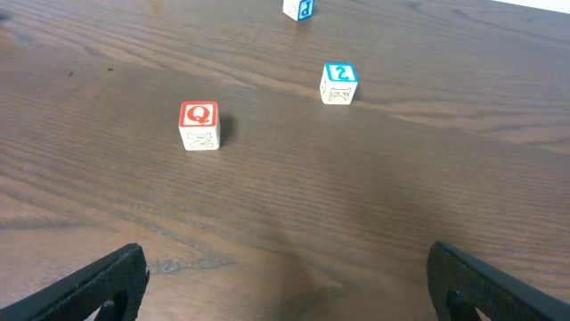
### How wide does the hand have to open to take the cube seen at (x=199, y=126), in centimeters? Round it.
3cm

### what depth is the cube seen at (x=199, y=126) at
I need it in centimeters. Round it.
23cm

